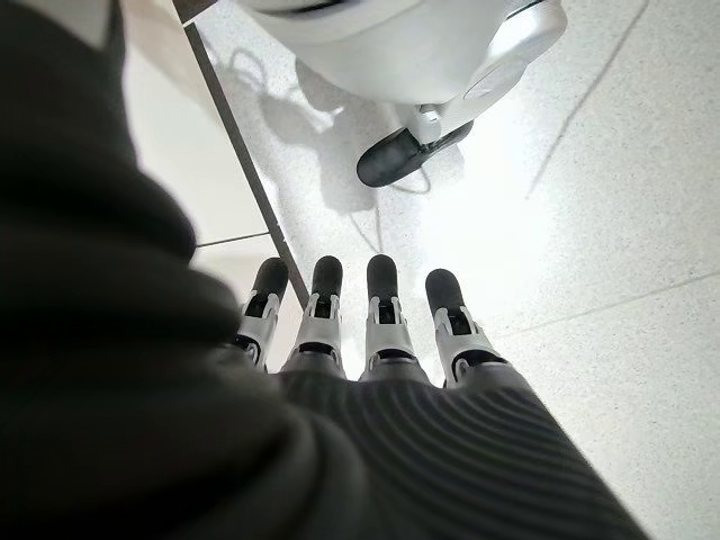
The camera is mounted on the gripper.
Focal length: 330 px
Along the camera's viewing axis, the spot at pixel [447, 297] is 12cm out.
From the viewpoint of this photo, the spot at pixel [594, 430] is 54cm away.
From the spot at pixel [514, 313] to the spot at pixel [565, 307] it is 7cm.
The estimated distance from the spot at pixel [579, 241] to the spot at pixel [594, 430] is 31cm.
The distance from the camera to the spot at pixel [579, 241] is 50cm.
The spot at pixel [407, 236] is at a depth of 58cm.
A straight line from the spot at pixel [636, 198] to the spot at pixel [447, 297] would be 55cm long.
